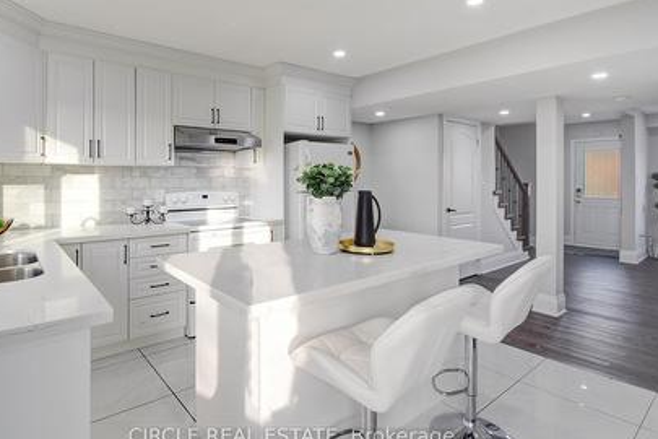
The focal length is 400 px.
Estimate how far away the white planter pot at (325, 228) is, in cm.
203.7
